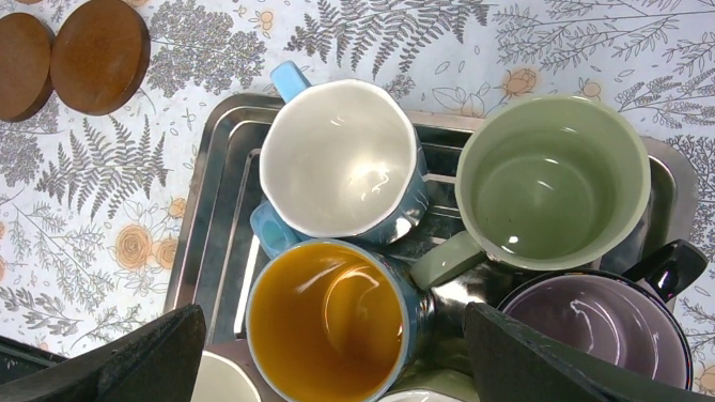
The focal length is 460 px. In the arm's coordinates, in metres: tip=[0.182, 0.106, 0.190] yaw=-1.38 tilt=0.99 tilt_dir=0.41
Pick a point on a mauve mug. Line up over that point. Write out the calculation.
Mauve mug: at (596, 310)
Going straight down, the gripper lands at: (422, 302)
Error right in the picture ≈ 0.108 m
Error up in the picture ≈ -0.006 m
Picture right, in the arm's axes = (cos(yaw), sin(yaw)) = (cos(-1.38), sin(-1.38)) = (0.190, -0.982)
Picture up, in the arm's axes = (-sin(yaw), cos(yaw)) = (0.982, 0.190)
Move = error right × picture right + error up × picture up = 0.108 × (0.190, -0.982) + (-0.006) × (0.982, 0.190) = (0.015, -0.107) m
New position = tip + move = (0.182, 0.106) + (0.015, -0.107) = (0.197, -0.001) m
Length of the move = √(0.015² + (-0.107)²) = 0.108 m
Lined up to begin with (within 0.02 m)? 0.108 ≥ 0.02, so no
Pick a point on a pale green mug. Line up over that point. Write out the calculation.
Pale green mug: at (553, 166)
Going straight down, the gripper lands at: (422, 302)
Error right in the picture ≈ 0.088 m
Error up in the picture ≈ 0.088 m
Picture right, in the arm's axes = (cos(yaw), sin(yaw)) = (cos(-1.38), sin(-1.38)) = (0.190, -0.982)
Picture up, in the arm's axes = (-sin(yaw), cos(yaw)) = (0.982, 0.190)
Move = error right × picture right + error up × picture up = 0.088 × (0.190, -0.982) + 0.088 × (0.982, 0.190) = (0.103, -0.070) m
New position = tip + move = (0.182, 0.106) + (0.103, -0.070) = (0.285, 0.036) m
Length of the move = √(0.103² + (-0.070)²) = 0.125 m
Lined up to begin with (within 0.02 m)? 0.125 ≥ 0.02, so no
